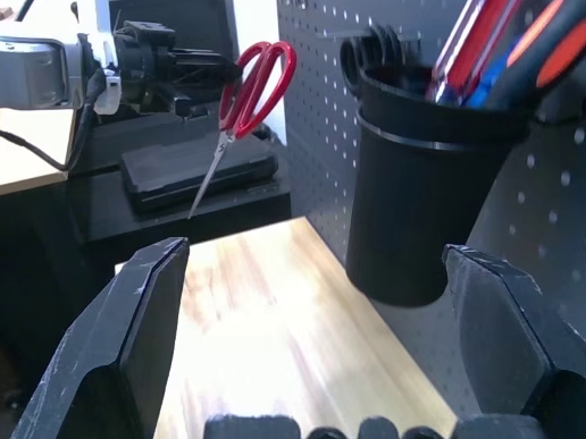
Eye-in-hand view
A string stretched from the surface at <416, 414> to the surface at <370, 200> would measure 274mm.
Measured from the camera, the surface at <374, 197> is 226mm away.
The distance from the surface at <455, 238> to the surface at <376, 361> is 272mm.
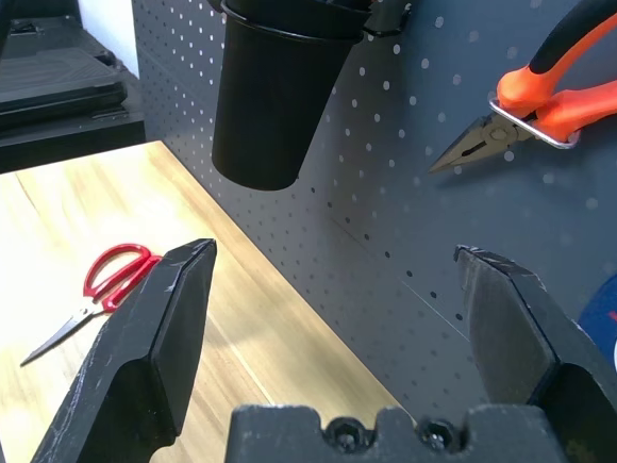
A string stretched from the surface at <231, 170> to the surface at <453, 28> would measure 155mm.
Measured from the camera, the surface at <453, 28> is 239mm away.
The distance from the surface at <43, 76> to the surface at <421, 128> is 898mm.
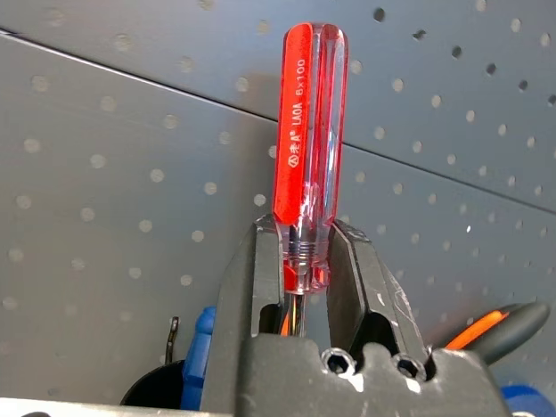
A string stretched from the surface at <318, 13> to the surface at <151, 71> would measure 73mm.
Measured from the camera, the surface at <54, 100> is 133mm away.
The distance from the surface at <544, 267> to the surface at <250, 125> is 214mm.
